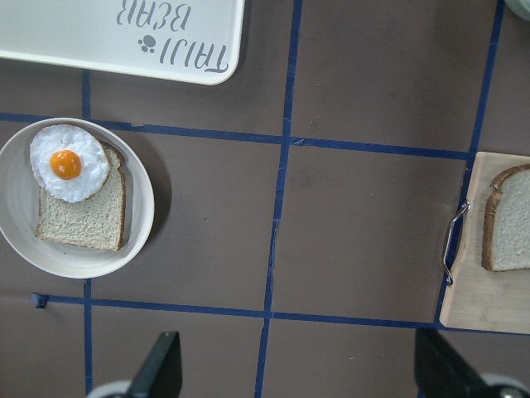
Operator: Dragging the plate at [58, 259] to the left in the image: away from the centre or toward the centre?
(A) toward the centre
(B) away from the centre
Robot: B
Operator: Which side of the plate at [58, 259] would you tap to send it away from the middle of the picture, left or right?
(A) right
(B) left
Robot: A
